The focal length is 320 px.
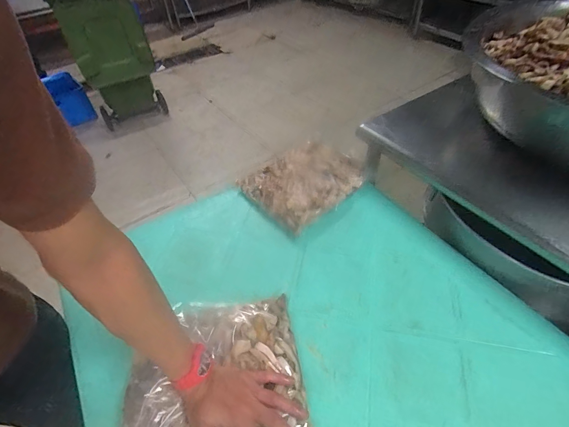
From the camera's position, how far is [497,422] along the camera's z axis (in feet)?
1.589

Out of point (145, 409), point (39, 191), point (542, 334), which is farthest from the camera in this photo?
point (542, 334)

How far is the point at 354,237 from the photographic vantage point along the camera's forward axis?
0.730 meters

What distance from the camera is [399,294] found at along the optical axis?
632mm

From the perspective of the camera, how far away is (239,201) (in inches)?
32.82

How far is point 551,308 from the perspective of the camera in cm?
62.0

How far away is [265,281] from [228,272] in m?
0.090

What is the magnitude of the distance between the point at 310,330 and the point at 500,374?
0.323 m

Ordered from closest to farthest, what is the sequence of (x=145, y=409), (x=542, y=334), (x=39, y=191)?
(x=39, y=191)
(x=145, y=409)
(x=542, y=334)

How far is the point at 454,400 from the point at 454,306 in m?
0.164

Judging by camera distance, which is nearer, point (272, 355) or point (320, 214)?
point (272, 355)

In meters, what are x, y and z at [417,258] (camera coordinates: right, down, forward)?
(0.286, 0.097, 0.681)

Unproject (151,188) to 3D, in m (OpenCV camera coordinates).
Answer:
(-0.859, -0.162, 2.044)

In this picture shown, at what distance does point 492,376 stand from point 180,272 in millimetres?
632

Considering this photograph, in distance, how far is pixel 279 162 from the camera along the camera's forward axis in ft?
2.831

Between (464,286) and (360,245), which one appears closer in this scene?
(464,286)

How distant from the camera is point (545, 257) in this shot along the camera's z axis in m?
0.544

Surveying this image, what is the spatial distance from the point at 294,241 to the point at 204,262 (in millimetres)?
213

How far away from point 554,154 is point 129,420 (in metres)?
0.874

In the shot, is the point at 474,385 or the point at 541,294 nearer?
the point at 474,385

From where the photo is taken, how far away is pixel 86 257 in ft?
1.033

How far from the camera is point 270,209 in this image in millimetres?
782

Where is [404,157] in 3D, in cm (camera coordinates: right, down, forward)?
(27.8, -13.1, 73.3)
